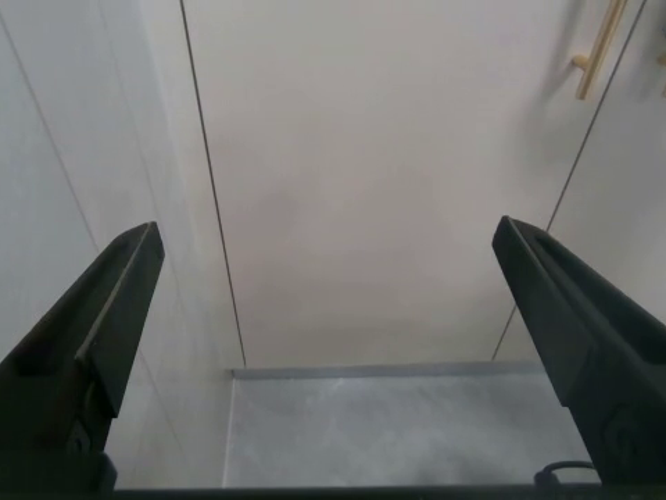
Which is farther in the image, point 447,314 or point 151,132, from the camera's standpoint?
point 447,314

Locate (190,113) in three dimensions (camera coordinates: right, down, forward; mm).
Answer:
(-133, -128, 413)

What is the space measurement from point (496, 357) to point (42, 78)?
0.70m

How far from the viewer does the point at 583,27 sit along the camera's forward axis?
40.9 cm

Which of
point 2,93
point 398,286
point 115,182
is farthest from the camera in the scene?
point 398,286

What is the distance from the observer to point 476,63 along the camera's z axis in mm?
417

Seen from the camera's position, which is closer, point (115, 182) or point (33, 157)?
point (33, 157)

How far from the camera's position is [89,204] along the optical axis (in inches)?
10.95

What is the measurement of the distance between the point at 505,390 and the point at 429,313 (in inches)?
13.17

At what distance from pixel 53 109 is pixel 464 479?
782 mm

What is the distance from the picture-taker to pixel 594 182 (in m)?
0.52

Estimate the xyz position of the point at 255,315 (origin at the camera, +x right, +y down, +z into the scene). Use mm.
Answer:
(-105, 89, 605)

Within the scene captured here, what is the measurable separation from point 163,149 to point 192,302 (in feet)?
0.61

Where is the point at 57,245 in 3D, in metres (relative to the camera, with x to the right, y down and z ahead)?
(-0.157, -0.003, 0.245)

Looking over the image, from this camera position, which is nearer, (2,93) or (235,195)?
(2,93)

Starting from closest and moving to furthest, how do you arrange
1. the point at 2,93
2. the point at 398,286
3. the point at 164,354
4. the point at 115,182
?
1. the point at 2,93
2. the point at 115,182
3. the point at 164,354
4. the point at 398,286

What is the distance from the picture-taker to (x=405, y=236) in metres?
0.54

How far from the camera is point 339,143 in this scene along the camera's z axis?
17.87 inches

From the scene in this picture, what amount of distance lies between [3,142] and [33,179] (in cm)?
2.7

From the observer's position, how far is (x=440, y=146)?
469 millimetres

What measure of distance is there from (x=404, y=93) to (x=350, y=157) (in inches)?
3.15

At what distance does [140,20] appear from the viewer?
35.2 centimetres

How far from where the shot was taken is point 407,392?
82.5 cm
